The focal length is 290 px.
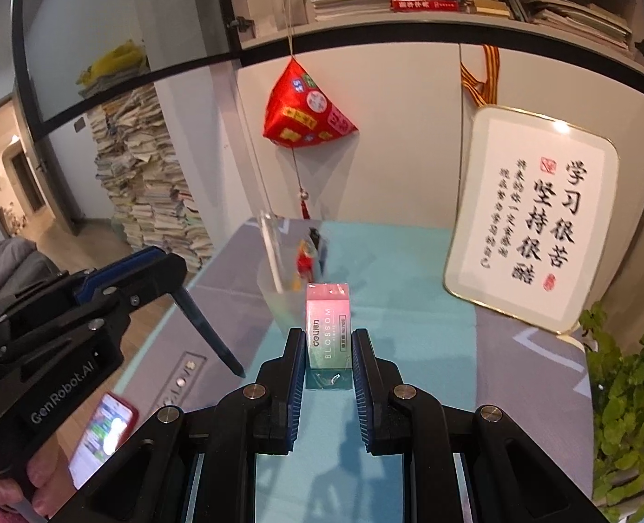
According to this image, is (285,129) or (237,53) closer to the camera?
(285,129)

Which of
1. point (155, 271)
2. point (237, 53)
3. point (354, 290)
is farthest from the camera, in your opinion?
point (237, 53)

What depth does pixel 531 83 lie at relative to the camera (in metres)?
0.358

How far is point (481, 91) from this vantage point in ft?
1.367

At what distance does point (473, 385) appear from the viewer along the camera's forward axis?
24.4cm

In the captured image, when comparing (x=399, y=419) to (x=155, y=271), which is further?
(x=155, y=271)

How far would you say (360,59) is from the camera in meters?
0.471

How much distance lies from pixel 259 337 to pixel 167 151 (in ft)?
2.824

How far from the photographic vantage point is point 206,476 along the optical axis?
46 millimetres

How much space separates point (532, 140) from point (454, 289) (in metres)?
0.209

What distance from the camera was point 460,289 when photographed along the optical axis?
0.328 metres

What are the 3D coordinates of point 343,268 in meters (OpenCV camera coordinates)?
(0.031, 0.010, 0.414)

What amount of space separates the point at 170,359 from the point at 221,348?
0.202 meters

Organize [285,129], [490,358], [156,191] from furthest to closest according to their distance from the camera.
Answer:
[156,191], [285,129], [490,358]

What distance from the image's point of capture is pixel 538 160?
0.769 feet

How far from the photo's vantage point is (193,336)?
356 mm

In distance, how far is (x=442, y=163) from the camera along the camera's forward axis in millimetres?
559

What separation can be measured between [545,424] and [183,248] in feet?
4.493

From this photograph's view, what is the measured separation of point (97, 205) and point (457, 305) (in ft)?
9.910

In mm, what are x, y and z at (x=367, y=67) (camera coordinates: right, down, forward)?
(90, -394, 478)

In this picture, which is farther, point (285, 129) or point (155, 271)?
point (285, 129)

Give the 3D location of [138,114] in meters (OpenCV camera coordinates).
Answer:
(-0.676, -0.538, 0.791)

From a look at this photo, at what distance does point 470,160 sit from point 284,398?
32.1 centimetres
